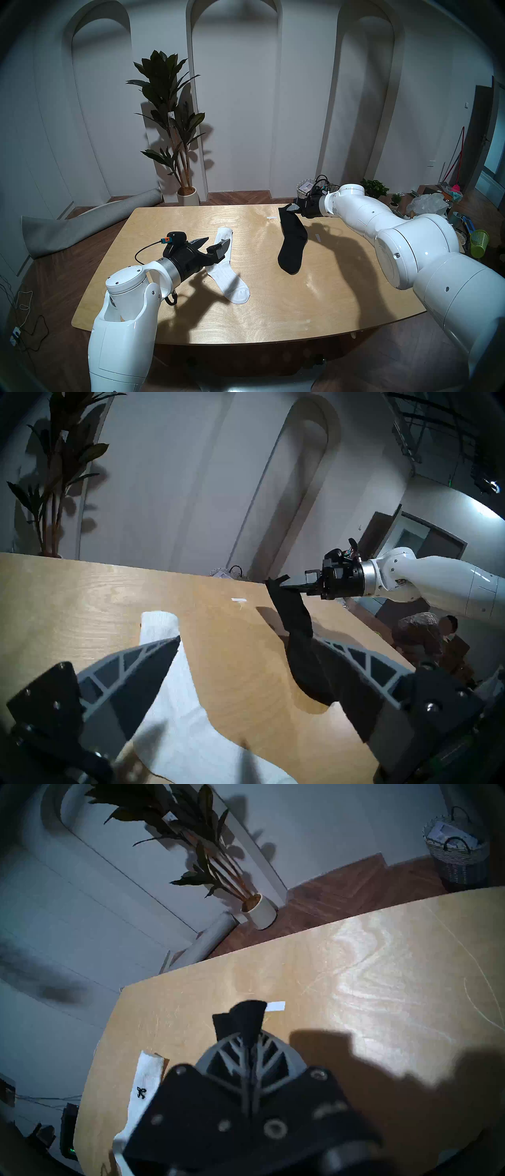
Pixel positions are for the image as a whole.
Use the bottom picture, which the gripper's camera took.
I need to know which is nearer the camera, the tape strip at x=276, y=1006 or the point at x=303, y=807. the tape strip at x=276, y=1006
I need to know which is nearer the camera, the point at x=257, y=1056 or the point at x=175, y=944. the point at x=257, y=1056
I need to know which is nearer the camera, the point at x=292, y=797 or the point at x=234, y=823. the point at x=292, y=797
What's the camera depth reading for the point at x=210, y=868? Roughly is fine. around 1230 millimetres
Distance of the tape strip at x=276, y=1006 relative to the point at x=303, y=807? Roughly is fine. around 1450 millimetres
